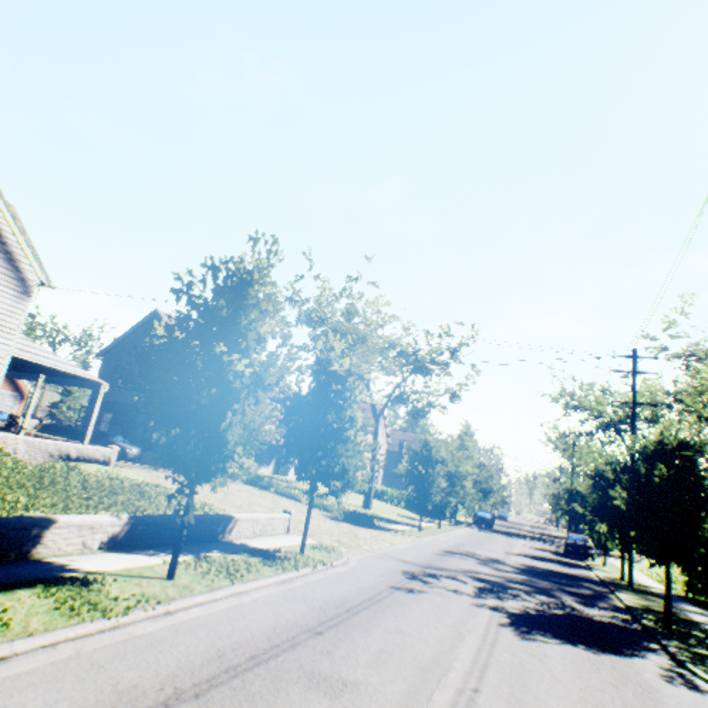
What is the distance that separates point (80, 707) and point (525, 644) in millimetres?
8838

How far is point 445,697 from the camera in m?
6.61

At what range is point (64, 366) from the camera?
20.3 meters

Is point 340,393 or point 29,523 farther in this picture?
point 340,393

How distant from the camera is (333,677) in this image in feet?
21.2

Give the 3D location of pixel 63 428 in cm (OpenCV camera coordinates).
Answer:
(-2430, 630, 3642)

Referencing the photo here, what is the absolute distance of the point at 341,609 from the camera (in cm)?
985

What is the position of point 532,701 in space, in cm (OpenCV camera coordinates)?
(269, 532, 710)

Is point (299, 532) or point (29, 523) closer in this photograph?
point (29, 523)

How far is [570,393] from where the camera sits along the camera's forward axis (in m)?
58.3

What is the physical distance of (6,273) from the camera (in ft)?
58.3

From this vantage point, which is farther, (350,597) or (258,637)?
(350,597)

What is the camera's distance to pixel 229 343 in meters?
10.0

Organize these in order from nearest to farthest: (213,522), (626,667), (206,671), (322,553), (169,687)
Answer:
1. (169,687)
2. (206,671)
3. (626,667)
4. (213,522)
5. (322,553)

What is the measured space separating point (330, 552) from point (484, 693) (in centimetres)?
914

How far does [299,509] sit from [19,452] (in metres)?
14.2

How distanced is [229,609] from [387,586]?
584cm

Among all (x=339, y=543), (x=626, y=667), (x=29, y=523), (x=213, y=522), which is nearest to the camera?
(x=29, y=523)

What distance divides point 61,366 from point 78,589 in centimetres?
1598

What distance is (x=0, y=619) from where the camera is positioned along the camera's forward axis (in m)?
5.76

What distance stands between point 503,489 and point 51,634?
264 ft

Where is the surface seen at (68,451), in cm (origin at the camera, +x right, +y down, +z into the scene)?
(-1345, 462, 2056)

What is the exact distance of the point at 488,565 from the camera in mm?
21294
